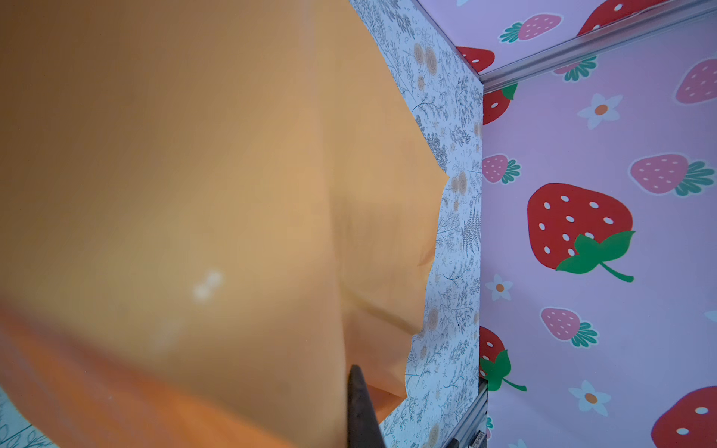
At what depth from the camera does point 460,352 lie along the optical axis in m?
0.53

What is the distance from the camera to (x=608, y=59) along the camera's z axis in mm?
484

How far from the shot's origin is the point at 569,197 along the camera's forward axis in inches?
20.92

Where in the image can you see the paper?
(194, 174)

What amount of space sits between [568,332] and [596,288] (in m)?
0.10

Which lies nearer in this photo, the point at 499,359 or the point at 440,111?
the point at 440,111

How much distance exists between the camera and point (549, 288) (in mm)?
558

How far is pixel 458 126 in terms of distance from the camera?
1.621 feet

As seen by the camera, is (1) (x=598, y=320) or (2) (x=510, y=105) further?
(2) (x=510, y=105)

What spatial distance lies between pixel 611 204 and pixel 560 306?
0.22 m

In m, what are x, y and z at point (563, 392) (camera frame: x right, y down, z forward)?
(0.470, 0.325, 0.546)

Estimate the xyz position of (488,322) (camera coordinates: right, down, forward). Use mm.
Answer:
(360, 213, 646)

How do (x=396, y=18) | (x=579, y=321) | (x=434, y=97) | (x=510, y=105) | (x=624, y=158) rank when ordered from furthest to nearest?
(x=510, y=105) > (x=579, y=321) > (x=624, y=158) > (x=434, y=97) > (x=396, y=18)

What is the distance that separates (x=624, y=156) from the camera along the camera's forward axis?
18.80 inches

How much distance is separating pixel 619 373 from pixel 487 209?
388 mm

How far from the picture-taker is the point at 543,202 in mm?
560

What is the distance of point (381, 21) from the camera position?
0.32 meters

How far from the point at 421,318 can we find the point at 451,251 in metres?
0.16
